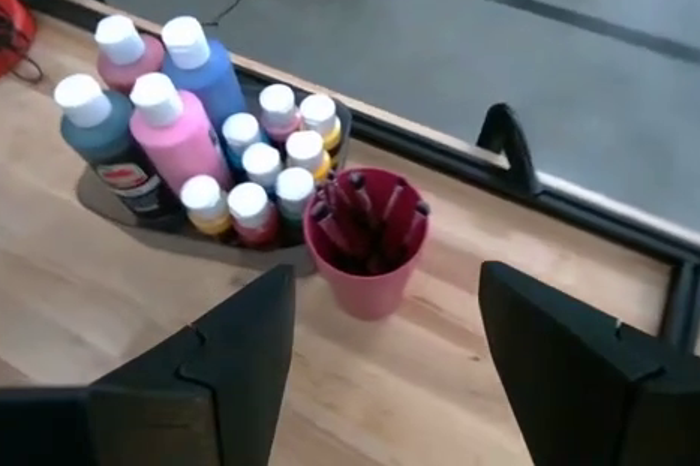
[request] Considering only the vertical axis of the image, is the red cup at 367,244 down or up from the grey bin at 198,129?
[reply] down
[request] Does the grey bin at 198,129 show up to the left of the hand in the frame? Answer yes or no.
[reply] yes
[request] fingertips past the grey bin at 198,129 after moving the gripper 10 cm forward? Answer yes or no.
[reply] no
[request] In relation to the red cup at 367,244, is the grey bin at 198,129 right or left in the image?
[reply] left
